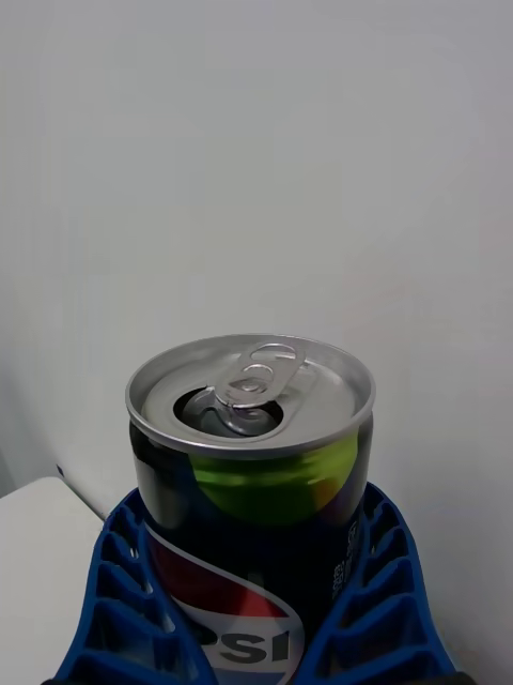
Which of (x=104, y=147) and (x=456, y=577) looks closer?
(x=456, y=577)

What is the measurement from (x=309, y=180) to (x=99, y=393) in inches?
14.67

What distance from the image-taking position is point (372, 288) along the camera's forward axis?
189 mm

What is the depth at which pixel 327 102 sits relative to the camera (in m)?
0.18

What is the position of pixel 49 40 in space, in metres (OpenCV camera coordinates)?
(-0.151, -0.228, 0.310)

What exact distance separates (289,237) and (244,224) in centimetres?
3.2

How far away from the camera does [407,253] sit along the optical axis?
0.17 m

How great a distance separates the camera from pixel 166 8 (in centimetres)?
22.1

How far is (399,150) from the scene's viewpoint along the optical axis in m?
0.16

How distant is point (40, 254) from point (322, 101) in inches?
15.54

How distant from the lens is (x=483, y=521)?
188 mm

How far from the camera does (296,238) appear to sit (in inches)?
8.28

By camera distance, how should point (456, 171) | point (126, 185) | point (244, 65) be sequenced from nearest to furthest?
1. point (456, 171)
2. point (244, 65)
3. point (126, 185)

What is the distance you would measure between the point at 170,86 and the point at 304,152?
4.07 inches

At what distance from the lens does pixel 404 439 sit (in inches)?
8.01

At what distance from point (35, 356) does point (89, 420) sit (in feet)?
0.52

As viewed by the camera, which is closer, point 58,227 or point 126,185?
point 126,185

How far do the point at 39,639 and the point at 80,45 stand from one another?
0.56 metres

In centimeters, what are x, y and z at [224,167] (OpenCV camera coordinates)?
(-1.5, -9.7, 22.8)

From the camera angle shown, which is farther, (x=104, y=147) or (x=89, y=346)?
(x=89, y=346)

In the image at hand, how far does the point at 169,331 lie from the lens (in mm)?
325

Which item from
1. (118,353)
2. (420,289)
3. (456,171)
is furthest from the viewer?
(118,353)

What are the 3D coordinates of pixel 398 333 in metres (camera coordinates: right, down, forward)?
(0.065, -0.005, 0.188)
